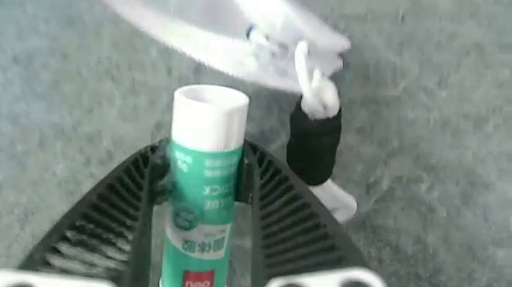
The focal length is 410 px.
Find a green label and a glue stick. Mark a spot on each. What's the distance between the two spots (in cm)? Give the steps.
Green label: pixel (197, 228), depth ≈ 12.1 cm
Glue stick: pixel (209, 113), depth ≈ 11.3 cm
Difference across the image ≈ 3.5 cm
Depth difference = 12.1 - 11.3 = 0.8 cm
Total distance = √(difference across the image² + depth difference²) = √(3.5² + 0.8²) = 3.6 cm
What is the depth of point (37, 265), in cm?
8.0
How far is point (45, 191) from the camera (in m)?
0.275
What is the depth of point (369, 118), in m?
0.282
